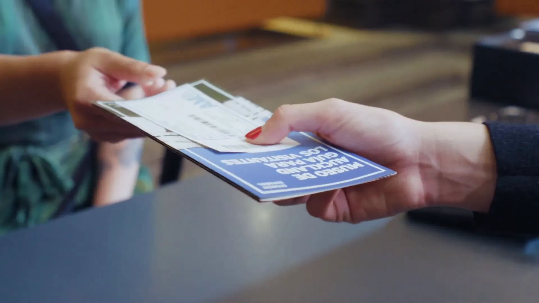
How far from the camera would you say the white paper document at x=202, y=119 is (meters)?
~0.525 meters
